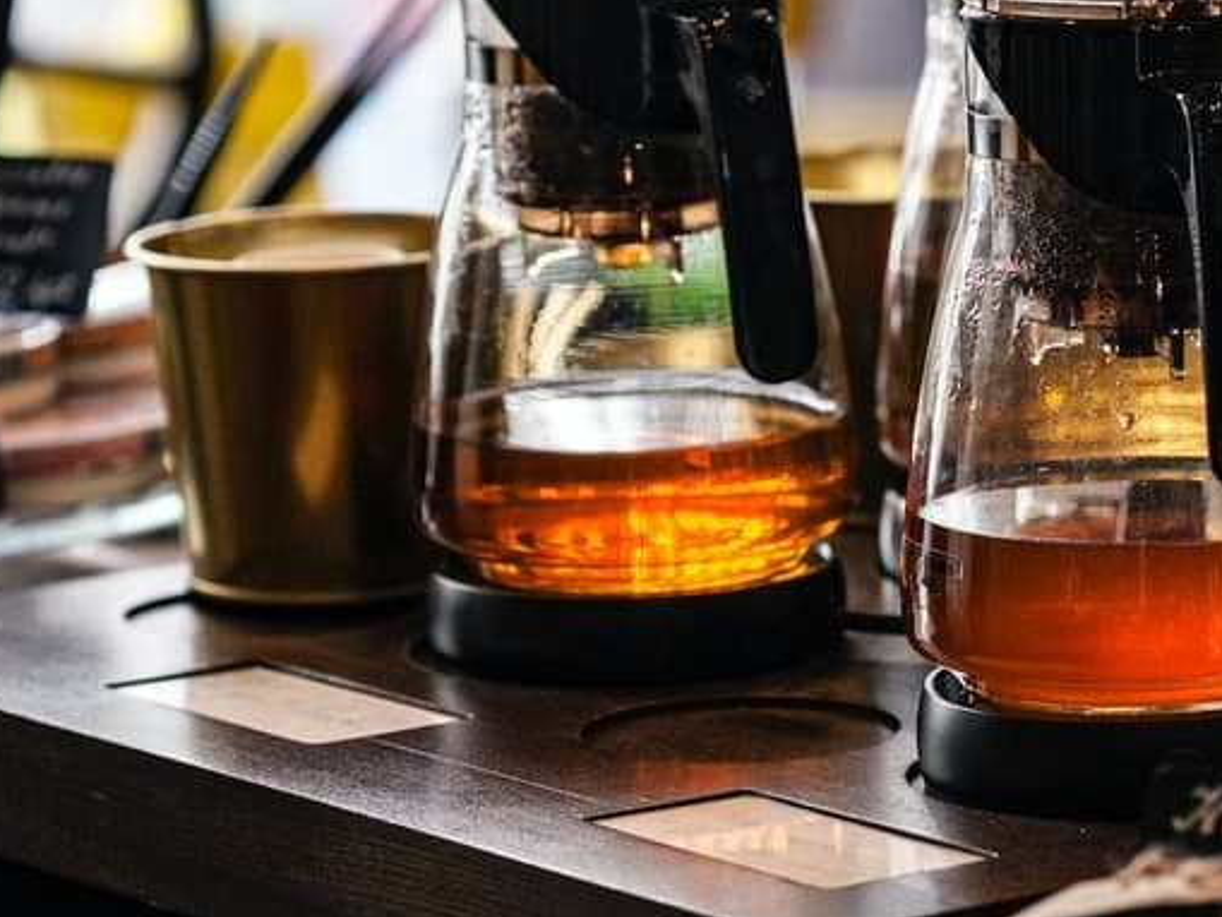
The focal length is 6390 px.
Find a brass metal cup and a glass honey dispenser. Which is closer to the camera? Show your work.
Brass metal cup: at (291, 397), depth: about 204.0 cm
Glass honey dispenser: at (1136, 380), depth: about 177.5 cm
Depths: 177.5 < 204.0
Closer to the camera: glass honey dispenser
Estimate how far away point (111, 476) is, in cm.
223.4
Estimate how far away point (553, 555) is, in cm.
193.2
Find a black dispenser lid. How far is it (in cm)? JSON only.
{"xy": [1170, 126], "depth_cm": 173.8}
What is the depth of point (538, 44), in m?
1.890
